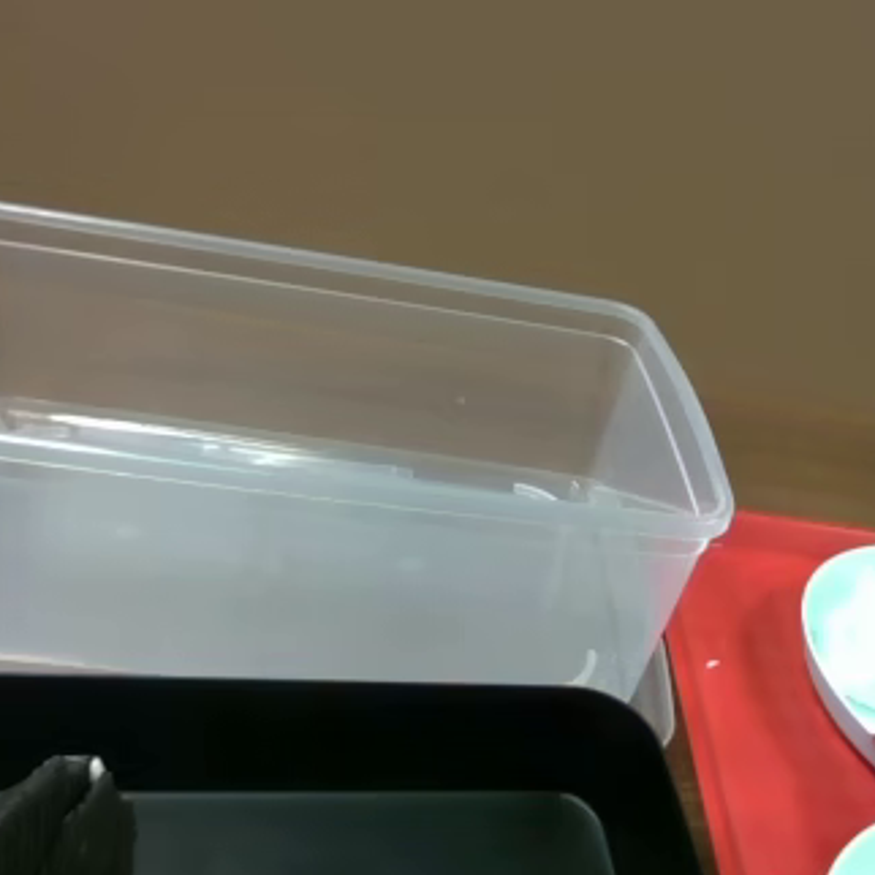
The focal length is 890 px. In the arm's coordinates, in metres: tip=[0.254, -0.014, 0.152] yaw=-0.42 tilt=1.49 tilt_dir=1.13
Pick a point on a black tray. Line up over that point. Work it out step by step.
Black tray: at (403, 830)
Where the gripper would land: below the picture
Error right in the picture ≈ -0.014 m
Error up in the picture ≈ 0.115 m
Picture right, in the arm's axes = (cos(yaw), sin(yaw)) = (cos(-0.42), sin(-0.42)) = (0.913, -0.408)
Picture up, in the arm's axes = (-sin(yaw), cos(yaw)) = (0.408, 0.913)
Move = error right × picture right + error up × picture up = -0.014 × (0.913, -0.408) + 0.115 × (0.408, 0.913) = (0.034, 0.111) m
Target = tip + move = (0.254, -0.014) + (0.034, 0.111) = (0.288, 0.097) m
Distance to move = √(0.034² + 0.111²) = 0.116 m
Lined up already (within 0.02 m)? 0.116 ≥ 0.02, so no
